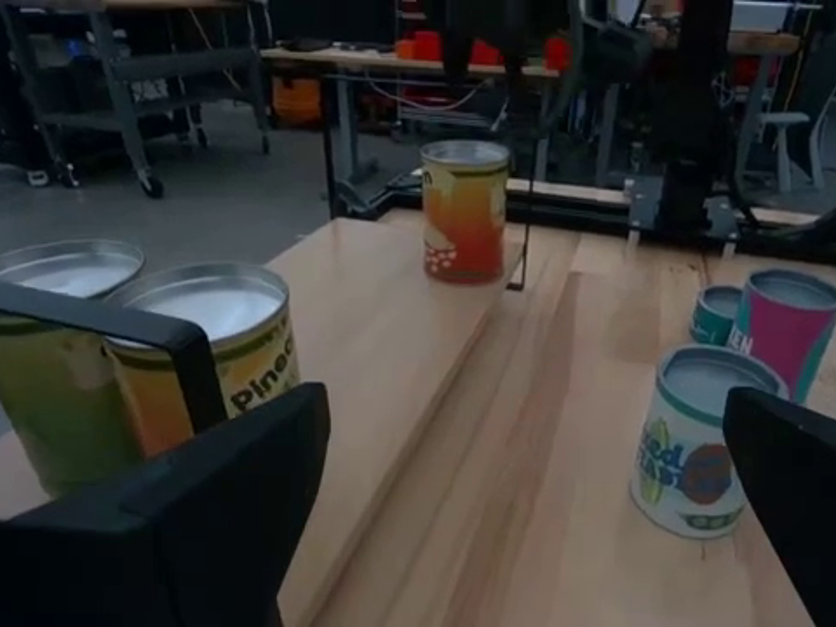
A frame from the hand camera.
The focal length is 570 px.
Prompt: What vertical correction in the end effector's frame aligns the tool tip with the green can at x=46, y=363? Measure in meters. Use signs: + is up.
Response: -0.034

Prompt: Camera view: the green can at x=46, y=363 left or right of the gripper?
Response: left

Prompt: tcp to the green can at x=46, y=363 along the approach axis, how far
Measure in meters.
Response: 0.099

